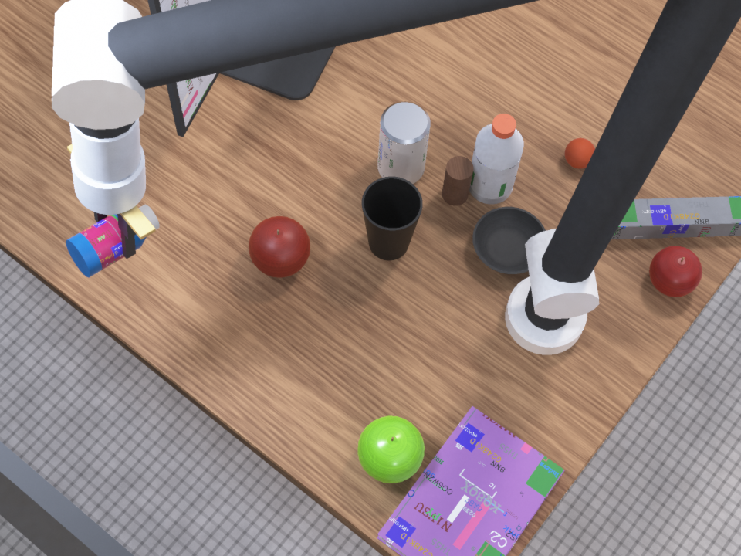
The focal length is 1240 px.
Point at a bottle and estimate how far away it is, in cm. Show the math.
Pixel: (496, 160)
Edges: (473, 153), (519, 163)
Apparent size = sqrt((519 - 473)**2 + (163 - 153)**2) = 47 px
Actual size ~ 6.1 cm
Depth = focal length * actual size / apparent size = 1240 * 6.1 / 47 = 160.9 cm
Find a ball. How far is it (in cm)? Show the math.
Pixel: (579, 153)
Edges: (571, 166), (584, 139)
Apparent size = sqrt((584 - 571)**2 + (166 - 139)**2) = 30 px
Actual size ~ 4.1 cm
Depth = focal length * actual size / apparent size = 1240 * 4.1 / 30 = 169.5 cm
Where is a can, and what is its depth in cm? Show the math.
Pixel: (404, 141)
Edges: (379, 138), (427, 144)
Apparent size = sqrt((427 - 379)**2 + (144 - 138)**2) = 48 px
Actual size ~ 6.4 cm
Depth = focal length * actual size / apparent size = 1240 * 6.4 / 48 = 165.3 cm
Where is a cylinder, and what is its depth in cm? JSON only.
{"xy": [457, 180], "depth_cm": 164.6}
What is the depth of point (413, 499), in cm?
151.5
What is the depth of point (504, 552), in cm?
149.1
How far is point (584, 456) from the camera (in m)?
1.565
